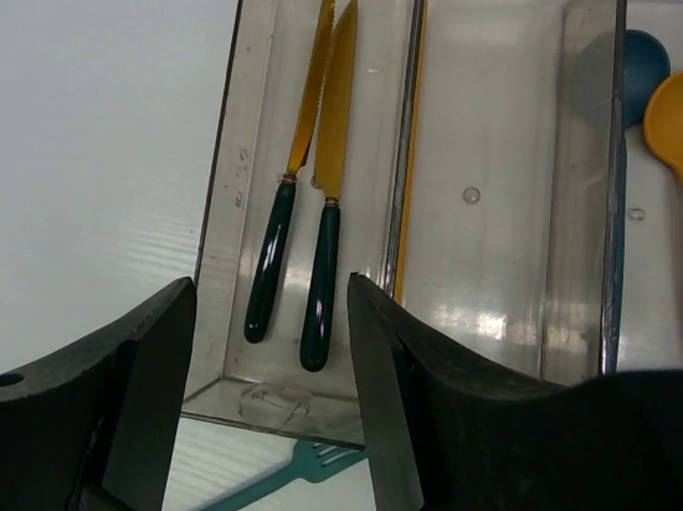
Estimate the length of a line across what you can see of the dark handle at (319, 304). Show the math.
Physical size: about 8.3 cm
Edges: (312, 371), (331, 202)
Size in pixels = sqrt((331 - 312)^2 + (371 - 202)^2) = 170 px
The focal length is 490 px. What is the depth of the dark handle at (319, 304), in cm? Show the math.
Depth = focal length * physical size / size in pixels = 490 * 8.3 / 170 = 23.9 cm
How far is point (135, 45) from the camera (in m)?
0.288
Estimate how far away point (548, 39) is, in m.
0.255
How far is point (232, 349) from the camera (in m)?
0.254
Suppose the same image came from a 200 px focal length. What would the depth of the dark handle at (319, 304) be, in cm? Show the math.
Depth = focal length * physical size / size in pixels = 200 * 8.3 / 170 = 9.8 cm
